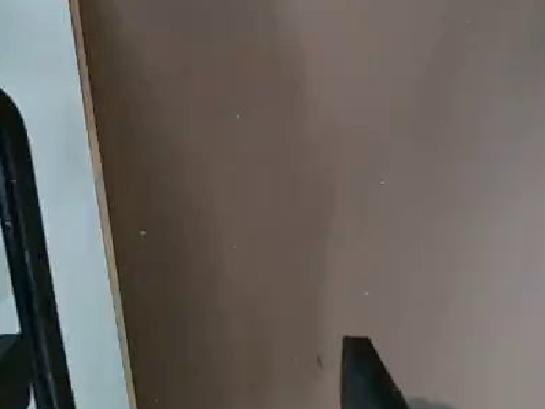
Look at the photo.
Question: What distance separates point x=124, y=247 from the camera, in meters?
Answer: Roughly 0.314 m

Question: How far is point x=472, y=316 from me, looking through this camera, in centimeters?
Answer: Roughly 32.1 cm

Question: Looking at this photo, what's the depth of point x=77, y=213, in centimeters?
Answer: Roughly 26.5 cm

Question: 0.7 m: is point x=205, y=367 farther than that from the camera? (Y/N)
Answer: N

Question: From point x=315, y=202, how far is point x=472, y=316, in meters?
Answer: Roughly 0.112 m

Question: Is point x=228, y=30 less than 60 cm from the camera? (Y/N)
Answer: Y

